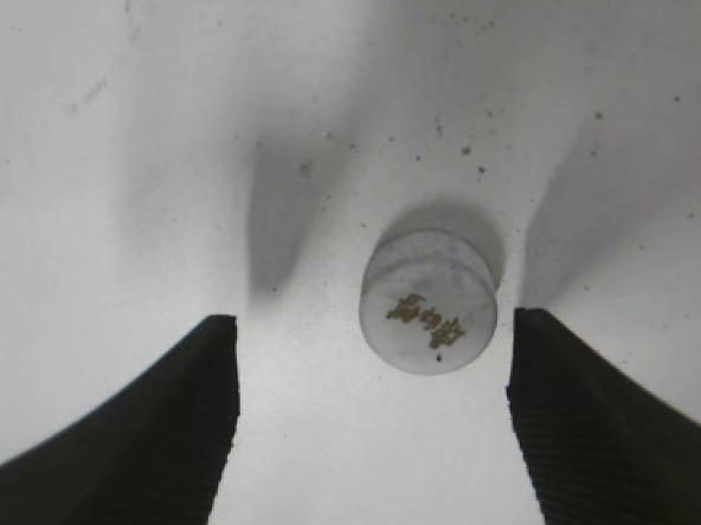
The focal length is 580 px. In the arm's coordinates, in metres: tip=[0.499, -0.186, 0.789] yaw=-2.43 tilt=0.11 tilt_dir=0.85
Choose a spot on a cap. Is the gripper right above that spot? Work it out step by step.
Cap: pixel (426, 303)
Where the gripper would land: (376, 355)
Offset right in the image ≈ 0.010 m
Offset up in the image ≈ 0.014 m
Image right, in the arm's axes = (cos(yaw), sin(yaw)) = (cos(-2.43), sin(-2.43)) = (-0.757, -0.653)
Image up, in the arm's axes = (-sin(yaw), cos(yaw)) = (0.653, -0.757)
Move = offset right × image right + offset up × image up = 0.010 × (-0.757, -0.653) + 0.014 × (0.653, -0.757) = (0.002, -0.017) m
Goal = tip + move = (0.499, -0.186) + (0.002, -0.017) = (0.501, -0.203) m
Length of the move = √(0.002² + (-0.017)²) = 0.017 m
Lined up (within 0.02 m)? 0.017 < 0.02, so yes
